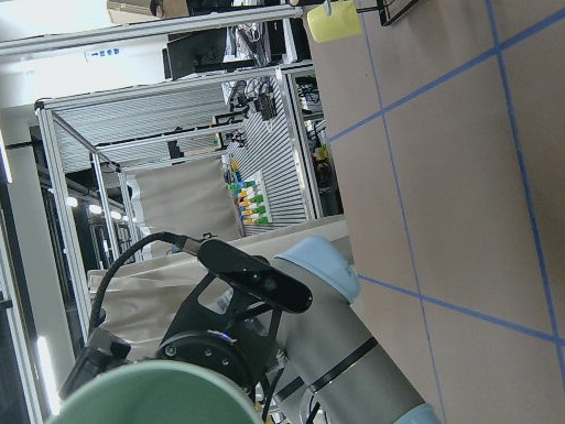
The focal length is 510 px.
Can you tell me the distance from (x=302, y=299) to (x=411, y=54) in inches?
27.03

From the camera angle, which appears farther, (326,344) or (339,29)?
(339,29)

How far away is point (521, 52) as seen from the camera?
0.641 m

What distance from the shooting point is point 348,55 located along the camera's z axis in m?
1.198

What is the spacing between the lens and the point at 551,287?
2.246 feet

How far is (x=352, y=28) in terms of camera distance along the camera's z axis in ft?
2.891

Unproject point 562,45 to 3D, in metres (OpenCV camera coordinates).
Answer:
(0.315, -0.188, 0.577)

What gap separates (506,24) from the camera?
2.152 ft

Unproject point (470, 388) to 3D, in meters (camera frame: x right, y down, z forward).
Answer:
(0.352, 0.330, 0.964)

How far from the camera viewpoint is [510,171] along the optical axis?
71.3 cm

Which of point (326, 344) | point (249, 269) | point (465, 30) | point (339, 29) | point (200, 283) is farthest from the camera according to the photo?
point (339, 29)

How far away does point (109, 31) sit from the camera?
54.81 inches

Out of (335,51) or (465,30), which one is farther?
(335,51)

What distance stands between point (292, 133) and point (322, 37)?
116.8cm

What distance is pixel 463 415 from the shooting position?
102.0 centimetres

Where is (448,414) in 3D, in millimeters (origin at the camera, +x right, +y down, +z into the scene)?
(349, 426, 1081)

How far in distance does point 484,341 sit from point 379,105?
1.685 ft

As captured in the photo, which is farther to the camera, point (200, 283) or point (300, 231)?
point (300, 231)

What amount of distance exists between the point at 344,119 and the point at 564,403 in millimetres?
821

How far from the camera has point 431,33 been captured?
0.831 meters

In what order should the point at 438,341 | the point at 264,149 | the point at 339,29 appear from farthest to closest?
the point at 264,149 > the point at 438,341 > the point at 339,29

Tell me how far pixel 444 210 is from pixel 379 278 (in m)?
0.433

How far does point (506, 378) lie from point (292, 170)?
1.451 meters
